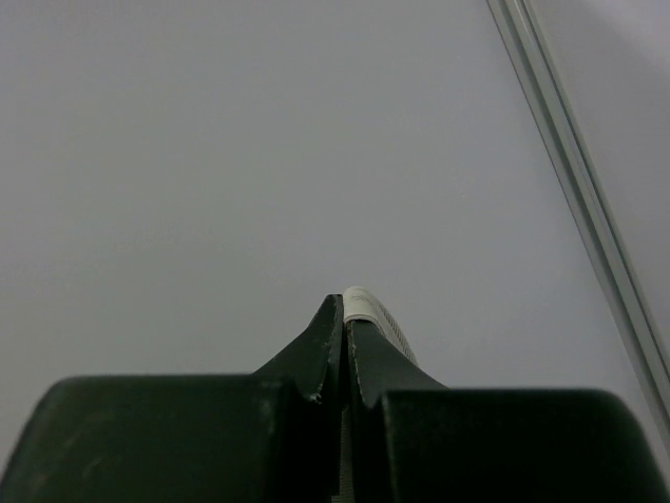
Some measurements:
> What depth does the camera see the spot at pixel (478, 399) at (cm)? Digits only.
3.3
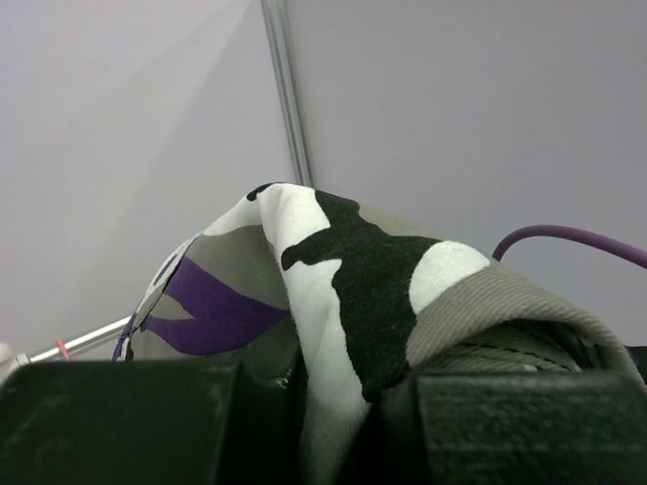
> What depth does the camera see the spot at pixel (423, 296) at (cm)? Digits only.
6.5
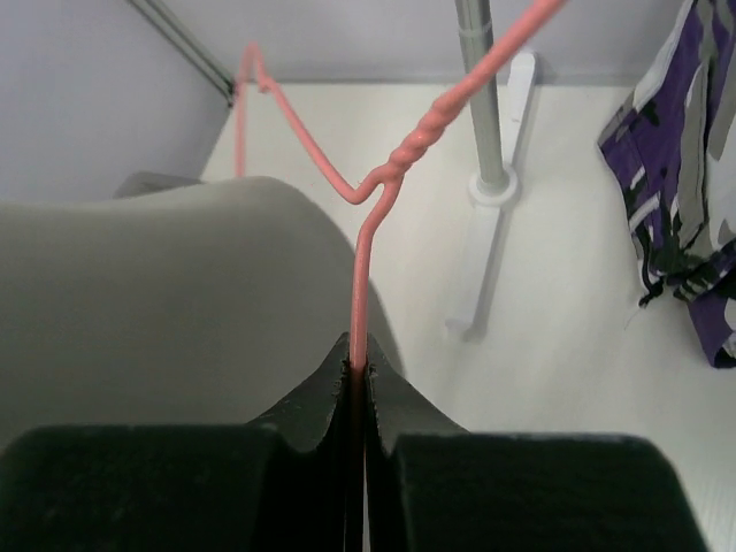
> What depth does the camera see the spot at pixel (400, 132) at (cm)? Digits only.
62.8
